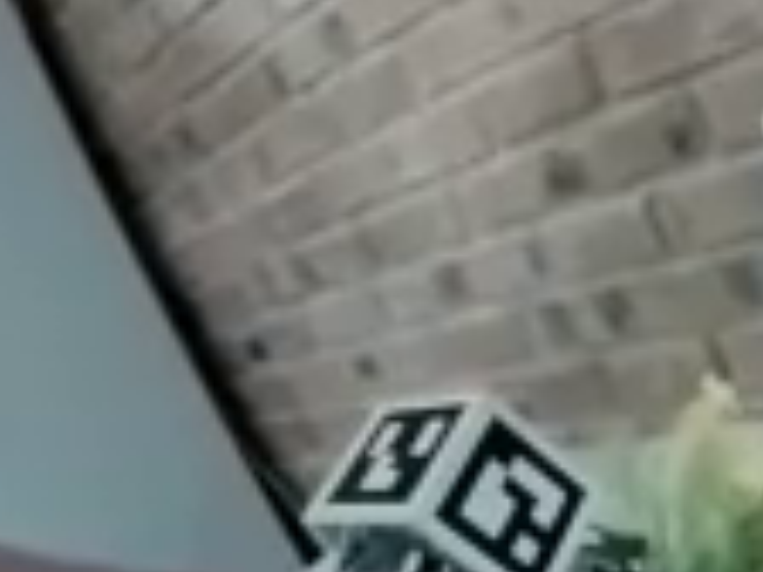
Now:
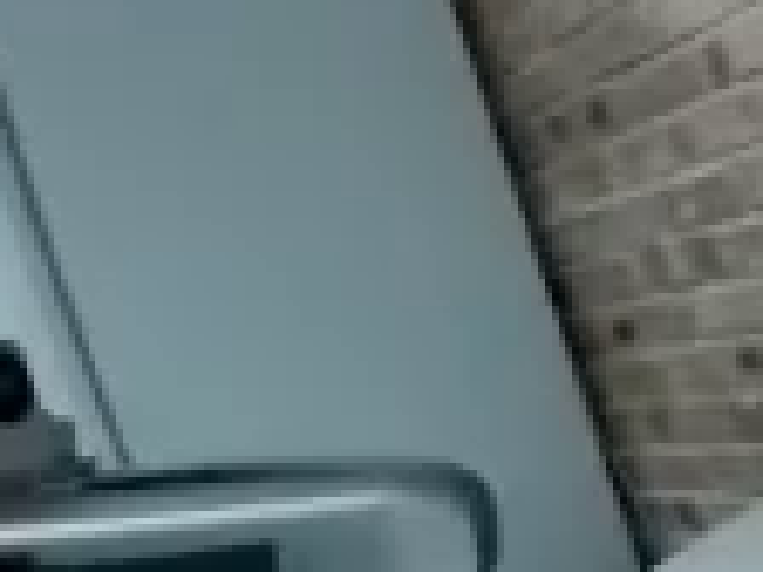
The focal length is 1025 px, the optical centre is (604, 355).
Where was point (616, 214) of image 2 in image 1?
[222, 235]
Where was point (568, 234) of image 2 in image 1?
[186, 258]
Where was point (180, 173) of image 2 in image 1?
out of view
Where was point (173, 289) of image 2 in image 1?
out of view
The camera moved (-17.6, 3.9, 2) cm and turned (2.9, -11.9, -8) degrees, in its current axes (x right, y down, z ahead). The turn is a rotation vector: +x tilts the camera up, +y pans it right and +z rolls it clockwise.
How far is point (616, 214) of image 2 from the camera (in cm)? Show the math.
Match in image 1: (222, 235)
Lens distortion: too large to triangulate
Estimated depth ≈ 111.4 cm
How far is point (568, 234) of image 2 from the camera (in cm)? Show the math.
Match in image 1: (186, 258)
Lens distortion: too large to triangulate
Estimated depth ≈ 119.3 cm
